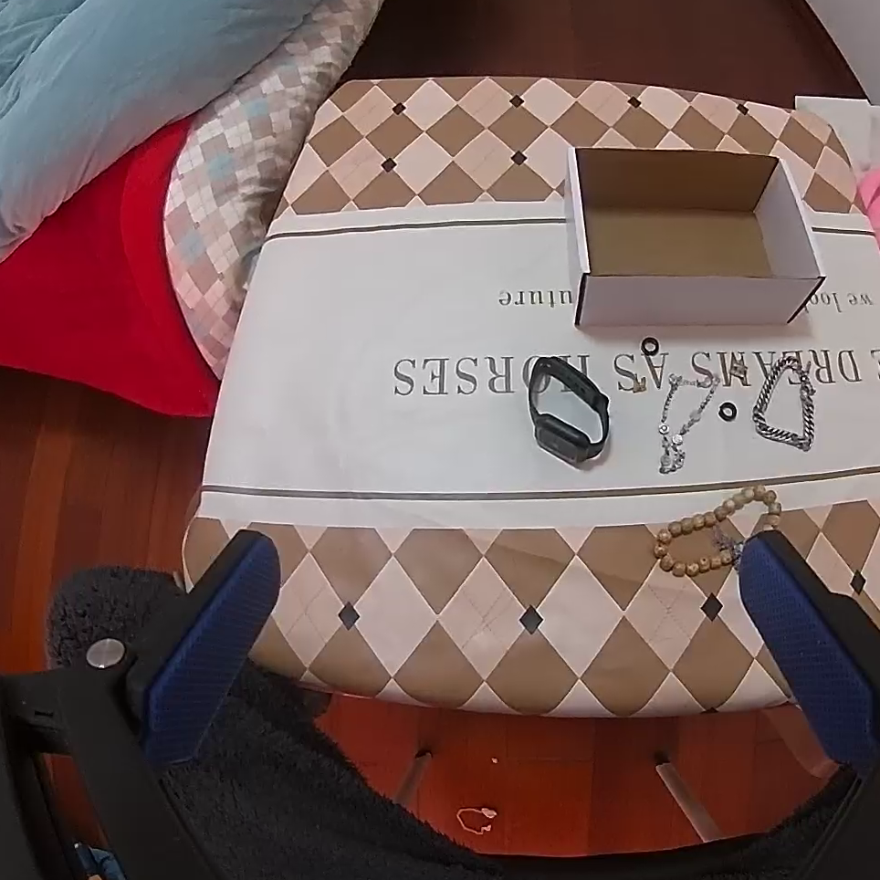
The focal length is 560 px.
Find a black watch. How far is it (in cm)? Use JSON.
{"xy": [555, 436], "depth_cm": 35.6}
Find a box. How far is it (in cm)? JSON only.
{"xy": [672, 235], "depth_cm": 44.9}
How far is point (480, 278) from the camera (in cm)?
43.8
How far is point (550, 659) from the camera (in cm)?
32.5
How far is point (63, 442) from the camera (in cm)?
83.4
